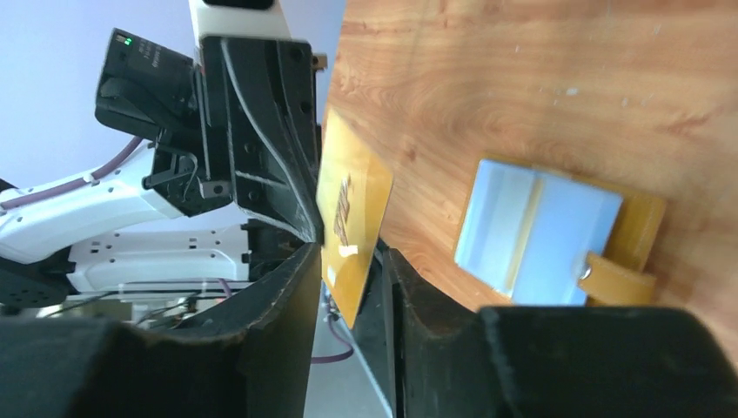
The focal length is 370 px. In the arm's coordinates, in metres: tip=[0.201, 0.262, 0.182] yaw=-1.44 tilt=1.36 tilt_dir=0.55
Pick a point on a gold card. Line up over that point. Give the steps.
Gold card: pixel (352, 218)
Spot straight below the gripper: (577, 262)
Gap right in the image ≈ 0.001 m
Gap up in the image ≈ 0.014 m
Image right, in the arm's axes = (cos(yaw), sin(yaw)) = (cos(-1.44), sin(-1.44)) = (0.130, -0.991)
Image up, in the arm's axes = (-sin(yaw), cos(yaw)) = (0.991, 0.130)
Move = gap right × image right + gap up × image up = 0.001 × (0.130, -0.991) + 0.014 × (0.991, 0.130) = (0.014, 0.001) m
New position = tip + move = (0.201, 0.262) + (0.014, 0.001) = (0.215, 0.263) m
Length of the move = √(0.014² + 0.001²) = 0.014 m
Lined up to begin with (within 0.02 m)? 0.014 < 0.02, so yes
